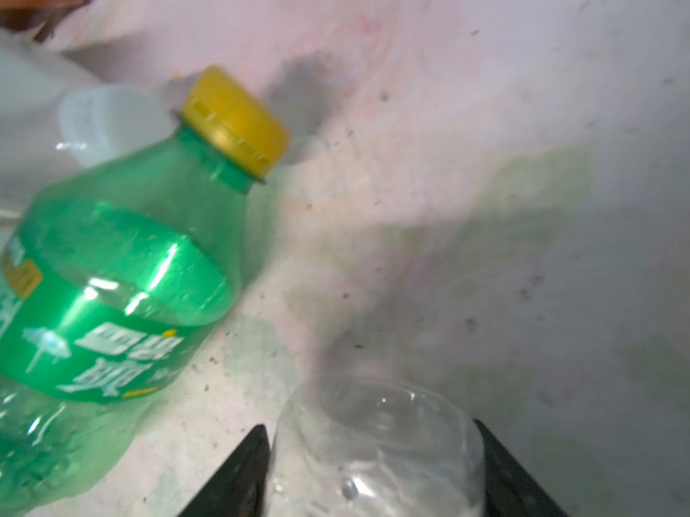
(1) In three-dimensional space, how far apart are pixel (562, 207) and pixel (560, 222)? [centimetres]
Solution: 0.5cm.
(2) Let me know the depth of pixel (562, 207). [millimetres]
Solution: 93mm.
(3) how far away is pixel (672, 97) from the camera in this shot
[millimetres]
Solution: 85mm.
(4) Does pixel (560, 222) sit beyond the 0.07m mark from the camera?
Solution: Yes.
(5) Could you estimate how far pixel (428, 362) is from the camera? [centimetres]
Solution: 10.3cm.
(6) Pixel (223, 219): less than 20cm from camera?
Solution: Yes.
